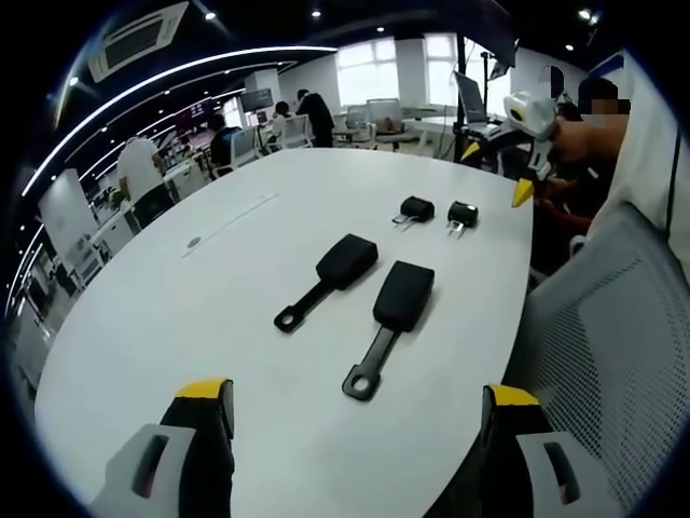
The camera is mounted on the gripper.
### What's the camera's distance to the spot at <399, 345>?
Roughly 21.2 cm.

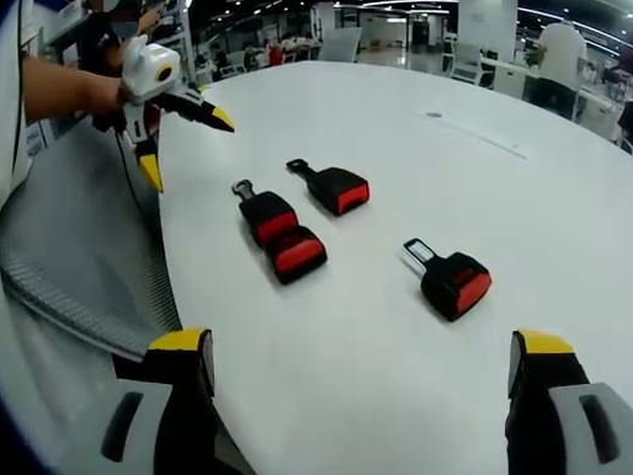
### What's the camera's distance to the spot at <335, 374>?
Roughly 17.6 cm.

